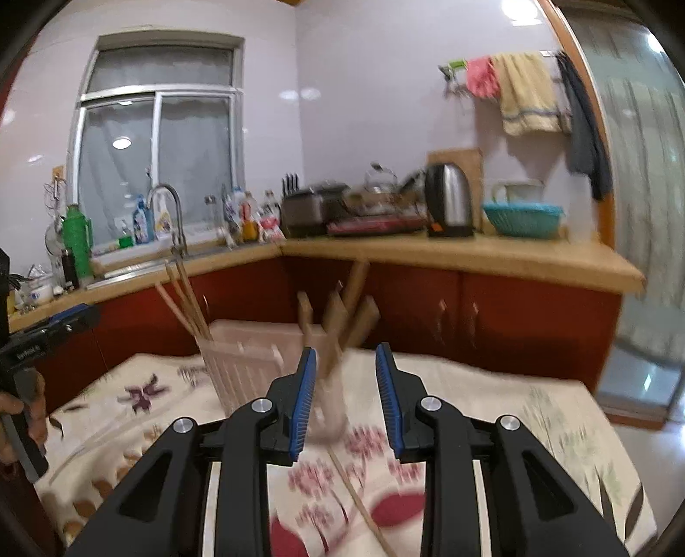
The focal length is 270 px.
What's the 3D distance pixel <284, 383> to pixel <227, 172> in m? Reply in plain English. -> Somewhere around 1.763m.
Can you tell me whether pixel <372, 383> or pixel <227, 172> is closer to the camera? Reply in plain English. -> Pixel <372, 383> is the nearer one.
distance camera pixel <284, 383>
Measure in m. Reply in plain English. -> Roughly 0.093m.
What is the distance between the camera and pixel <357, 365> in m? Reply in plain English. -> The depth is 0.497m.
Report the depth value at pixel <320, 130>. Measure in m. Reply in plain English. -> 1.532m or so.
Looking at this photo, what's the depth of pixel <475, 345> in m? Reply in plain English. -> 0.545m or so.
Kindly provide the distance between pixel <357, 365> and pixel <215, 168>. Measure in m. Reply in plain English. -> Roughly 1.557m in a straight line.
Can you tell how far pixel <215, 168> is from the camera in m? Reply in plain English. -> 1.469m, roughly.
